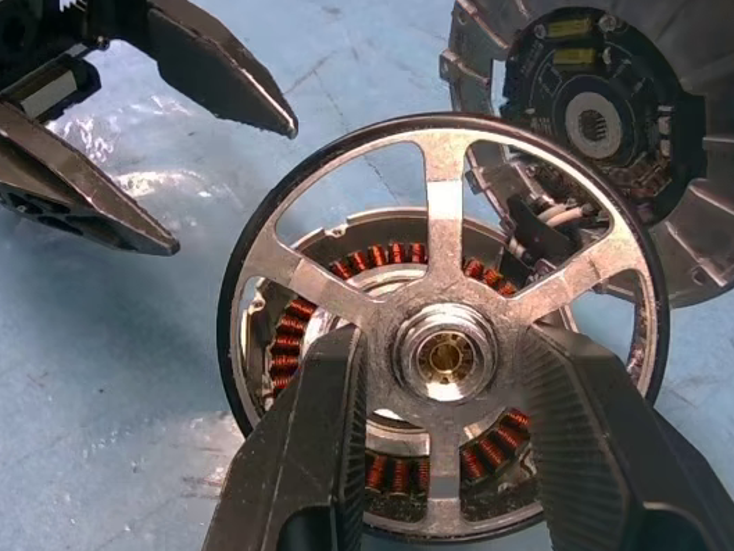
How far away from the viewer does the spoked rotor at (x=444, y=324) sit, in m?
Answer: 0.093 m from the camera.
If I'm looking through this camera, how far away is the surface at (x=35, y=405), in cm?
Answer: I'd estimate 16.0 cm.
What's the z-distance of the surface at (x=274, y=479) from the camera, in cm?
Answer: The depth is 6.3 cm.
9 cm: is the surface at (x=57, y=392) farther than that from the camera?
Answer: yes
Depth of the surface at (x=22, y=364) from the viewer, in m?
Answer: Somewhere near 0.167 m.
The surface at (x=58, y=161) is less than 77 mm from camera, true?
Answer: no
